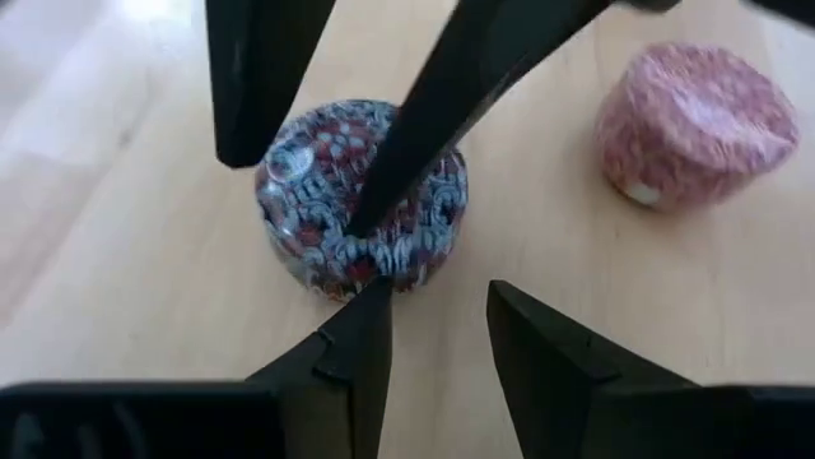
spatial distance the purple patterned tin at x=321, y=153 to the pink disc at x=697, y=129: 0.126 meters
